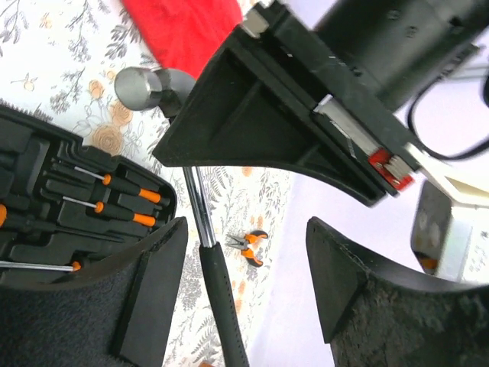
Could the gripper sweep through the whole left half of the photo and hit the part of the tool case at column 41, row 154? Yes
Which side edge, right or left, would the tool case at column 41, row 154 leave the frame through if it took the shortest horizontal path out? Left
